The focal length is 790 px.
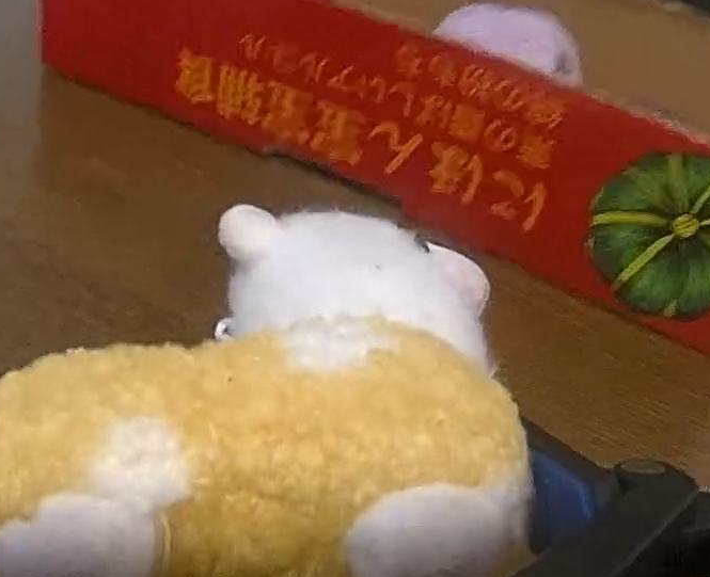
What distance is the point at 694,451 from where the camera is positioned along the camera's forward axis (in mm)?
216

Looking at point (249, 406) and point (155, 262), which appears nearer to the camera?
point (249, 406)

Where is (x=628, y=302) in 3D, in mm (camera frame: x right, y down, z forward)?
(94, 6, 260)

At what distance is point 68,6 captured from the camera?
316mm

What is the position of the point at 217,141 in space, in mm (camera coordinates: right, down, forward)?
(-55, -59, 311)

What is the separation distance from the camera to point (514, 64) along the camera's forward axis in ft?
0.79

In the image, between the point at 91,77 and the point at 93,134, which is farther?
the point at 91,77

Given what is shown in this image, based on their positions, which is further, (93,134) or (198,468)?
(93,134)

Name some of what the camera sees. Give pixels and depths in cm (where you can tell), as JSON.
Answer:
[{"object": "purple plush", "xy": [511, 38]}, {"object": "red cardboard box", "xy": [389, 113], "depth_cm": 27.1}, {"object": "yellow-and-white plush toy", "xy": [250, 422], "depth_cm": 9.2}]

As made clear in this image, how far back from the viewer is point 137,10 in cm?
30.0

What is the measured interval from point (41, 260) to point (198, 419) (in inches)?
6.31

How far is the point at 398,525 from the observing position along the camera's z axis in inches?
3.49

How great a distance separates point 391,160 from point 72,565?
21.7 cm

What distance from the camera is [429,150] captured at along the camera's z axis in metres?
0.27

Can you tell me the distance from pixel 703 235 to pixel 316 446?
189 millimetres

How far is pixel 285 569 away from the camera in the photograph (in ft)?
0.28

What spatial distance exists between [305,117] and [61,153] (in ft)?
0.31

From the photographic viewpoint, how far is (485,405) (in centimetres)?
10.1
